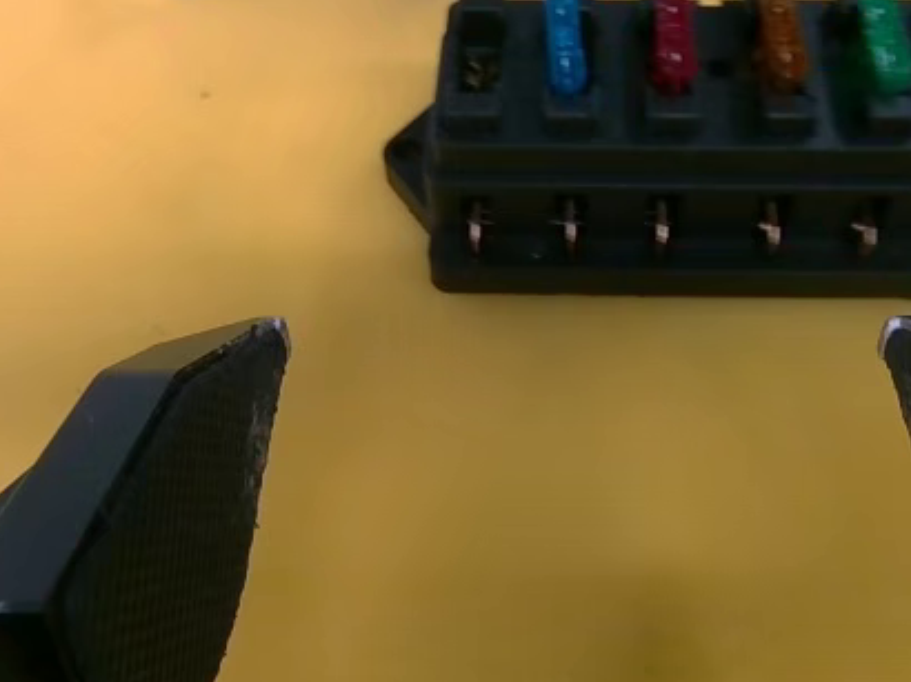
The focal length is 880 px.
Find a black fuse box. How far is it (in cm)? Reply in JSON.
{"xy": [829, 145], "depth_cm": 13.7}
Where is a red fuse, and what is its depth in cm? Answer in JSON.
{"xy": [672, 58], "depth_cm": 14.0}
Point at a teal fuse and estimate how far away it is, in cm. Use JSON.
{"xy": [889, 63], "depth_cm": 13.8}
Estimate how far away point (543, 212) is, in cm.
14.7
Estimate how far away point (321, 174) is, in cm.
16.8
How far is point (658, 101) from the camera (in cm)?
14.0
